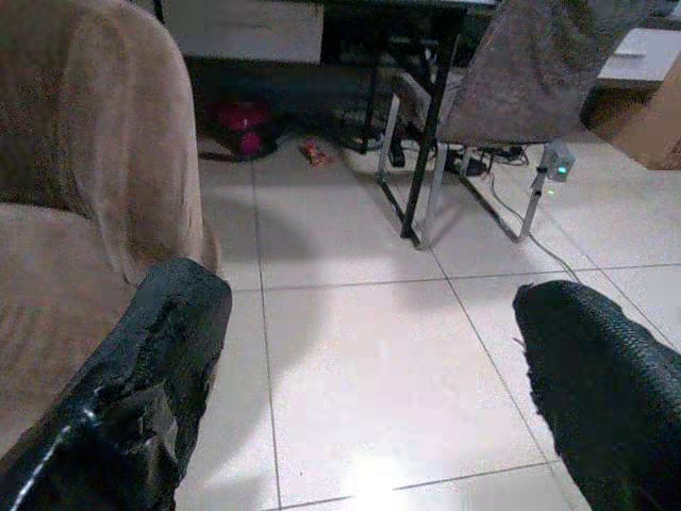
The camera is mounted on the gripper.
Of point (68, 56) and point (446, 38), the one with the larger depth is point (446, 38).
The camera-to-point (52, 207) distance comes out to 749 millimetres.
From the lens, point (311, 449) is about 858 millimetres away.
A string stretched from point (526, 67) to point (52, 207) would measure 1002 millimetres.
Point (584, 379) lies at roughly 75 millimetres from the camera.
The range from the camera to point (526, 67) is 969 millimetres.
